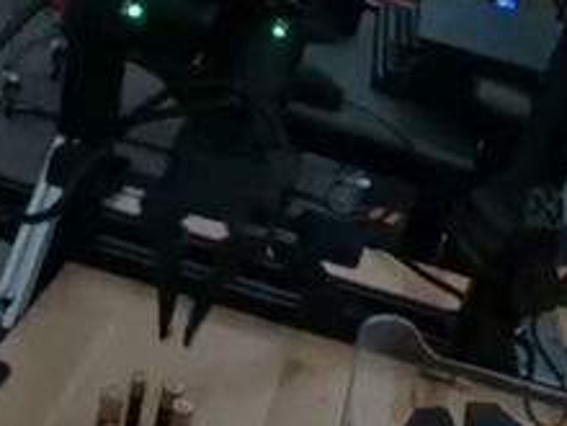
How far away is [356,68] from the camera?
1.165 metres

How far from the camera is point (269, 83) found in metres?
0.487

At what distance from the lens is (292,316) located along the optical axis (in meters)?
0.715

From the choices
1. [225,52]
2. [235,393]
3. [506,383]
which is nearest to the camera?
[225,52]

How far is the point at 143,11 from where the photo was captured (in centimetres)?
46.3

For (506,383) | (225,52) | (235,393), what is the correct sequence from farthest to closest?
(506,383) > (235,393) > (225,52)

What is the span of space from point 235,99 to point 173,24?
0.167 ft

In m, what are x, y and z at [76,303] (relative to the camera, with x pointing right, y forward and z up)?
(-0.161, 0.672, -0.072)

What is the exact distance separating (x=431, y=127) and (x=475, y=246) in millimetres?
386

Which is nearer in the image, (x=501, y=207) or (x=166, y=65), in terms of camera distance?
(x=166, y=65)

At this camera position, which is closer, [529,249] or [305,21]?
[305,21]

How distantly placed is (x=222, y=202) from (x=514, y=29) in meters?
0.805

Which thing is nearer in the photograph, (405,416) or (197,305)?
(197,305)

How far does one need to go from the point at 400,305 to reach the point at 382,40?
0.639m

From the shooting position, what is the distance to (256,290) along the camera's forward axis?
0.724m

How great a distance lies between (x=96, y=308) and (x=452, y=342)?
0.301 meters

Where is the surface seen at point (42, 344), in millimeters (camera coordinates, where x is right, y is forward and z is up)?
(-173, 619, -96)

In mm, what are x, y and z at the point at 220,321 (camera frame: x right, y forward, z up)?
(-51, 700, -91)

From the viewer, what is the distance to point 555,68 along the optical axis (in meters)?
0.609

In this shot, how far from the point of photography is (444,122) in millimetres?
1057

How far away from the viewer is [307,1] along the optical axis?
1.593ft

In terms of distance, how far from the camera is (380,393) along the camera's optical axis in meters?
0.658

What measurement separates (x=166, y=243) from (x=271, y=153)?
0.272 ft
